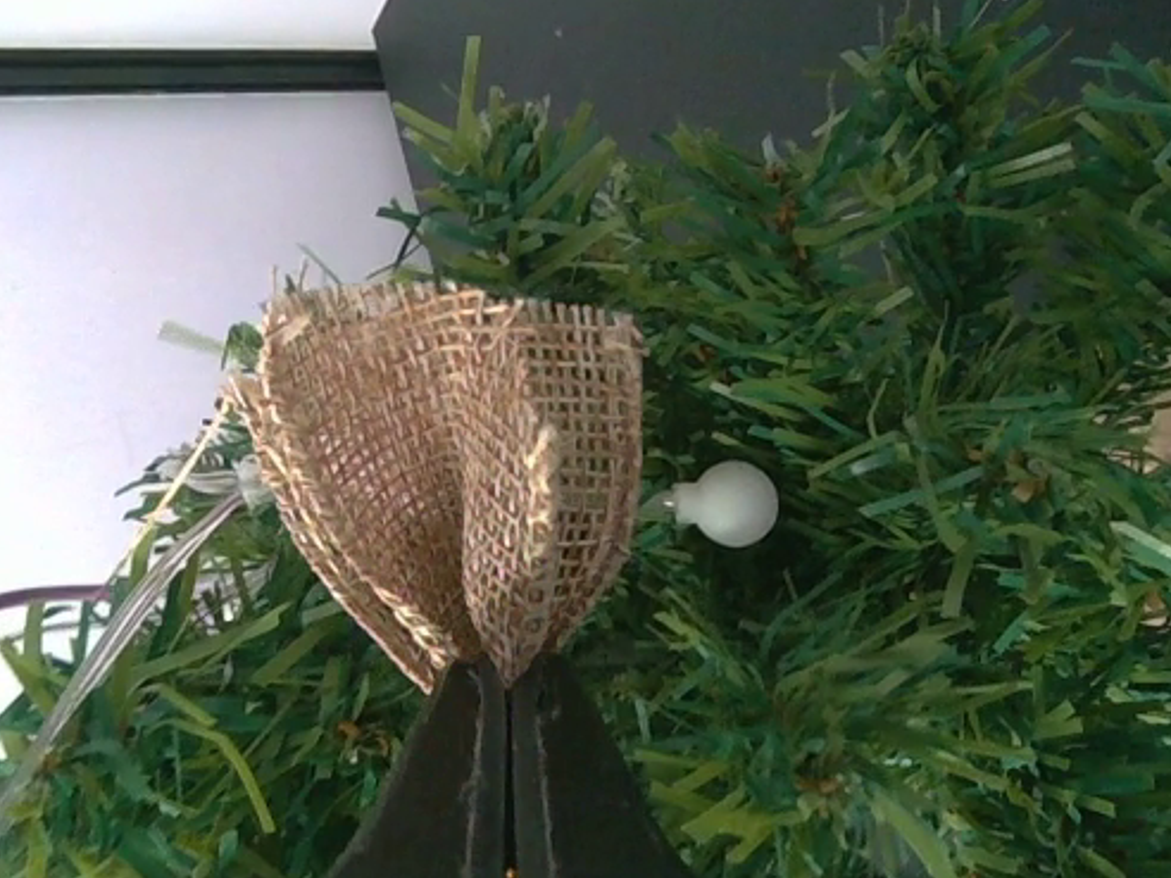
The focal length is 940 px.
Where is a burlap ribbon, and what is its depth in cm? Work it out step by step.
Position in the image: (446, 436)
Opposite edges: (437, 289), (437, 672)
Size in the image = 672 − 289 = 383 px
Actual size ≈ 3.6 cm
Depth = focal length × actual size ÷ size in the image = 940 × 3.6 ÷ 383 = 8.8 cm
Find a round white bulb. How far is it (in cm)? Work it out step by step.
Position in the image: (731, 503)
Opposite edges: (674, 504), (777, 504)
Size in the image = 777 − 674 = 103 px
Actual size ≈ 1.8 cm
Depth = focal length × actual size ÷ size in the image = 940 × 1.8 ÷ 103 = 16.4 cm
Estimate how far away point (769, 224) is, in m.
0.14
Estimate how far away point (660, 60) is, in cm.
52.6
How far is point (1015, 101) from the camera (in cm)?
35.1
